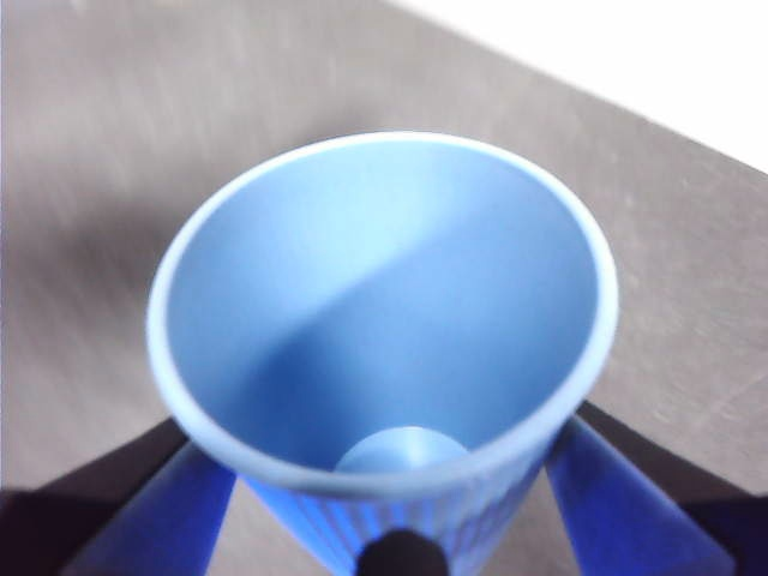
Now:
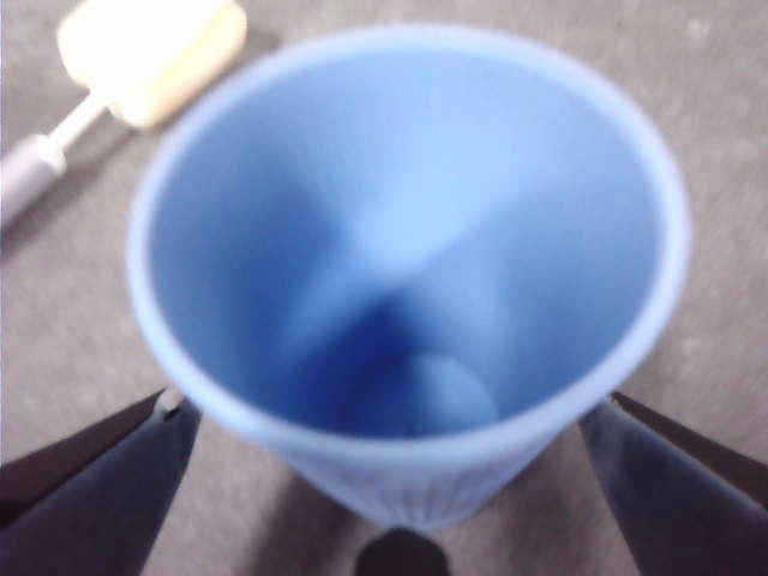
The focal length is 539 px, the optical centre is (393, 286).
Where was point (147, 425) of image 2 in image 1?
on the gripper
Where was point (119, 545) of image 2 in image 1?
on the gripper
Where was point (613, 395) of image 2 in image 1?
on the gripper
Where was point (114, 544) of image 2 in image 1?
on the gripper
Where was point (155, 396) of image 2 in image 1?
on the gripper
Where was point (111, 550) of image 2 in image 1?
on the gripper
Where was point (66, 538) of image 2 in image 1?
on the gripper
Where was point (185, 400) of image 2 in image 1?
on the gripper
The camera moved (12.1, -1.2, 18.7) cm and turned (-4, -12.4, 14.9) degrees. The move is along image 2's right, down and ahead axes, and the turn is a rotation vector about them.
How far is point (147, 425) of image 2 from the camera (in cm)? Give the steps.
In image 1: it moves with the camera, so can't triangulate
Estimated depth: about 10.2 cm
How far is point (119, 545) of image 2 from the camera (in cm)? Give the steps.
In image 1: it moves with the camera, so can't triangulate
Estimated depth: about 9.6 cm
